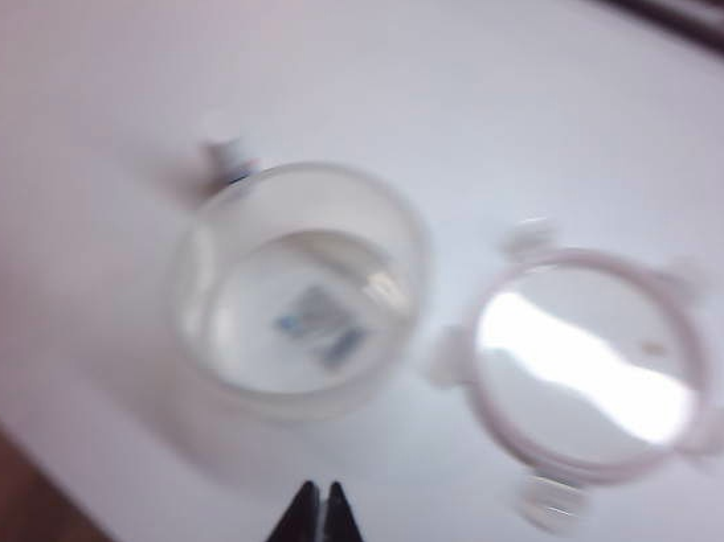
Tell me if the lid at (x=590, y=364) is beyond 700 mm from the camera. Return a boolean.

false

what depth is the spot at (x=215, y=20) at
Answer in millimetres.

approximately 546 mm

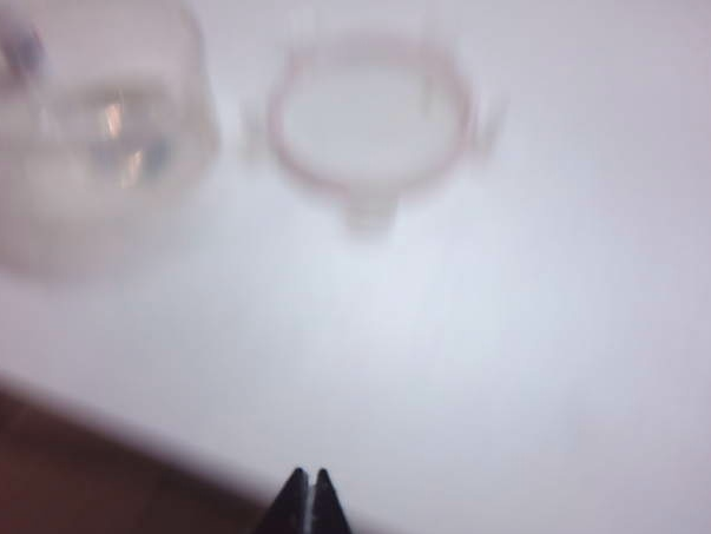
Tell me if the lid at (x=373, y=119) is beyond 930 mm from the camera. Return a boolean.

false

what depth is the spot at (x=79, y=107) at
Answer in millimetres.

approximately 411 mm

